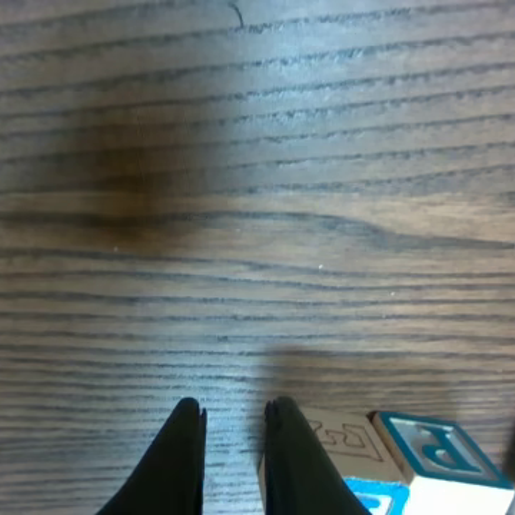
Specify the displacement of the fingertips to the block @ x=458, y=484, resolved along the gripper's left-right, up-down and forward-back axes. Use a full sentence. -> Using the gripper's own axes, the move from the fingertips to the block @ x=458, y=484 is 60 millimetres right, 33 millimetres down and 11 millimetres forward.
